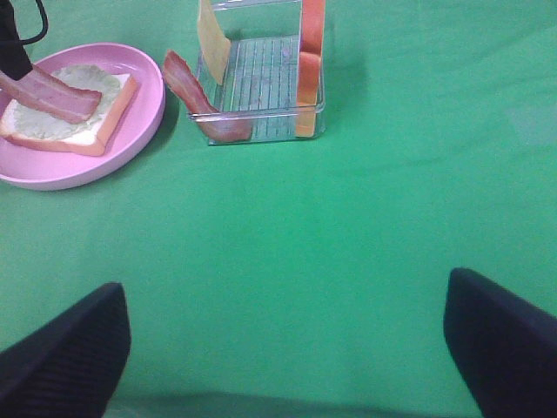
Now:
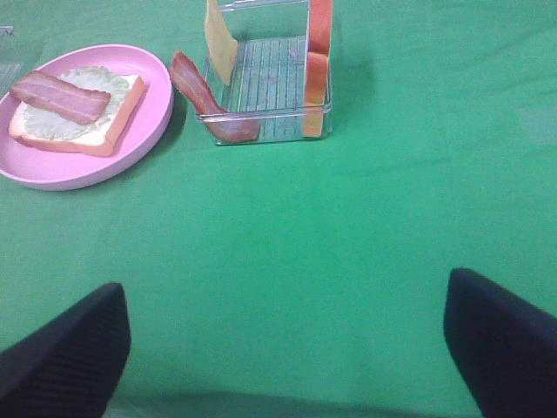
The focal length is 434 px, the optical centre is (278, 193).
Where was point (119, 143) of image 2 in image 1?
[111, 142]
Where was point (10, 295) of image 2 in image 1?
[0, 296]
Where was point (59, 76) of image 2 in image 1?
[51, 74]
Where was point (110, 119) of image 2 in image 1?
[101, 119]
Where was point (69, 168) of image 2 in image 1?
[60, 168]
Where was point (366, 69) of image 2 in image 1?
[359, 69]
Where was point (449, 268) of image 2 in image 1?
[445, 268]
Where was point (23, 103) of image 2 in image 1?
[13, 101]
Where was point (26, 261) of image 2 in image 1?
[16, 262]
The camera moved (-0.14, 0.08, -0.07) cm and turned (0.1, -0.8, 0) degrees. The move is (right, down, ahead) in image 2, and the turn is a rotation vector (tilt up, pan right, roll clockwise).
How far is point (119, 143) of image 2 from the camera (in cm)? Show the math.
Same point in image 1: (111, 142)
Lens distortion: small
With the camera's turn undone = (111, 142) rotated by (-0.1, 0.8, 0) degrees = (118, 143)
Parallax in x = 118 - 119 = -1 px, too small to triangulate
Estimated depth ≈ 45.9 cm
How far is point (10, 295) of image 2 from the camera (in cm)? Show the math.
Same point in image 1: (0, 296)
Lens distortion: small
With the camera's turn undone = (0, 296) rotated by (-0.1, 0.8, 0) degrees = (8, 296)
Parallax in x = 8 - 10 = -2 px, too small to triangulate
Estimated depth ≈ 38.1 cm
